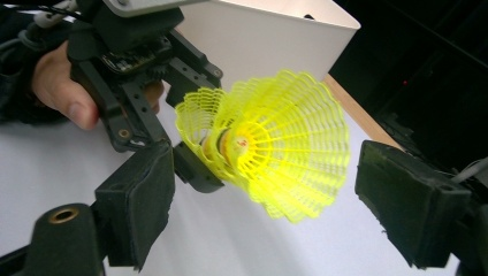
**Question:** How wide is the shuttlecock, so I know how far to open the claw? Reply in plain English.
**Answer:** About 4.0 inches, judging by the image.

